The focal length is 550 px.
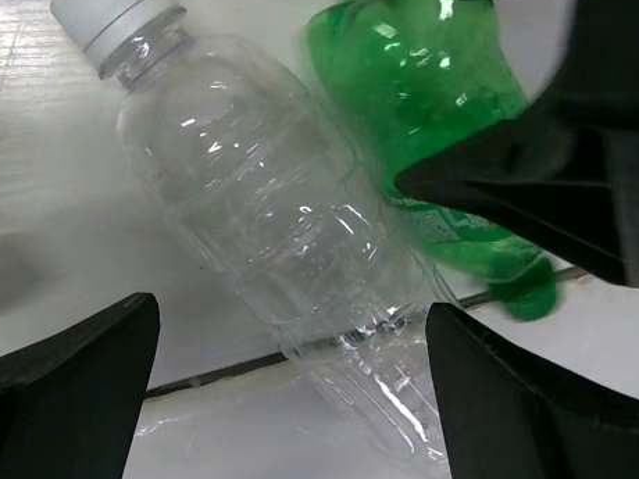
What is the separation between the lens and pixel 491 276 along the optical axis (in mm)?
229

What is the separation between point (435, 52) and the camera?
0.562ft

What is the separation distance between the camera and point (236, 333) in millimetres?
223

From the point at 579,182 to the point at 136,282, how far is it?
0.154 metres

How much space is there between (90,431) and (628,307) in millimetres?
303

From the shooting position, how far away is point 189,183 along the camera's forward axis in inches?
6.19

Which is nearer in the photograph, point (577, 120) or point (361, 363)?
point (577, 120)

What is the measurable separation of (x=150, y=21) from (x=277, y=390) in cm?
15.4

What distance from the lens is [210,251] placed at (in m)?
0.164

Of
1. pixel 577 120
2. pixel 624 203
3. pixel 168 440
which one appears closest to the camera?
pixel 577 120

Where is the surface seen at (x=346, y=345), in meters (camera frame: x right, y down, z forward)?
(0.009, 0.035, 0.183)

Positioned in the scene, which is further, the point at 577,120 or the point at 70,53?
the point at 70,53

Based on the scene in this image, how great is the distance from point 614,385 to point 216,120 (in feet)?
0.959

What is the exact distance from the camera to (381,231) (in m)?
0.182

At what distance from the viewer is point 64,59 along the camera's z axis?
0.178 metres

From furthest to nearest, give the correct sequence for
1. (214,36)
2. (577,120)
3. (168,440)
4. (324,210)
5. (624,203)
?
(168,440) → (214,36) → (324,210) → (624,203) → (577,120)

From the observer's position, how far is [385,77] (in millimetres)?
174

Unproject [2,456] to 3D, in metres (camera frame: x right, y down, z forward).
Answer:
(-0.046, 0.031, 0.076)

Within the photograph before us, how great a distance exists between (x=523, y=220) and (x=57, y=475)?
135mm

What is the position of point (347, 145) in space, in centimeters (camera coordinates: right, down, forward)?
(0.9, -3.2, 18.4)

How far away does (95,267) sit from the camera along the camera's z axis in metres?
0.195

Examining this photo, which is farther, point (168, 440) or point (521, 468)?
point (168, 440)

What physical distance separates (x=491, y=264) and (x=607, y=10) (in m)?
0.152
